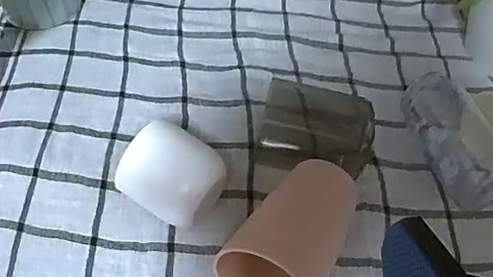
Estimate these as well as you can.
Asked to hand over the right-hand one of the two as seen in the picture, which would you give, the white cup located at (166, 170) or the pink cup located at (295, 272)?
Answer:
the pink cup
Splitting the image down the middle and listing items per half, on which half's list, left or right, does the white cup located at (166, 170) not appear?
Answer:
right
Sliding a ruler held flat across the picture from its top edge downward, which of the white cup located at (166, 170) or the pink cup located at (295, 272) does the ruler reach first?
Answer:
the white cup
